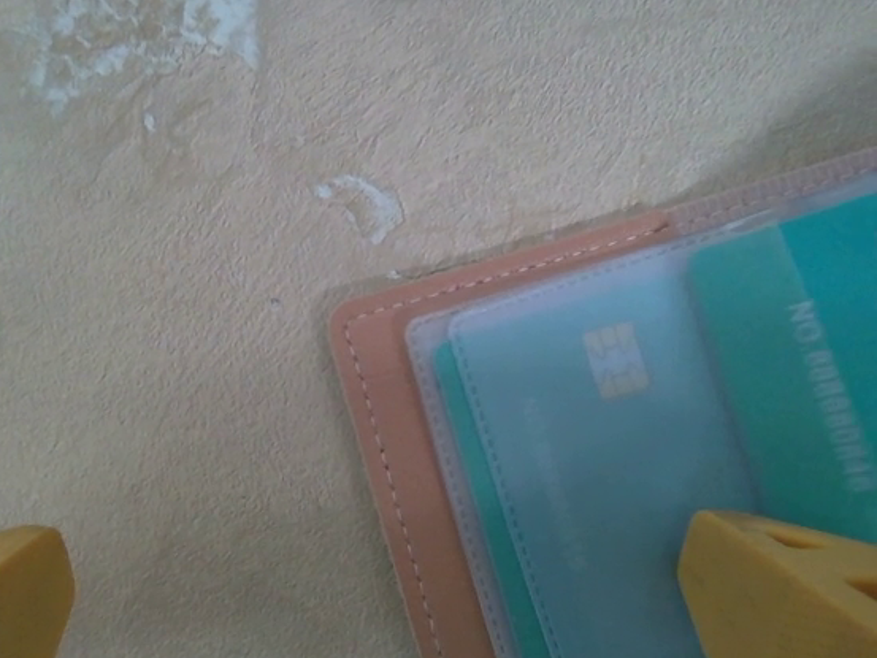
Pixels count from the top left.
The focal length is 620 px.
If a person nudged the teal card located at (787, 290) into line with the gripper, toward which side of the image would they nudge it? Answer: Left.
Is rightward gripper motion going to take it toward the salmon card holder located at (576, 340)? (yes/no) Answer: Yes.
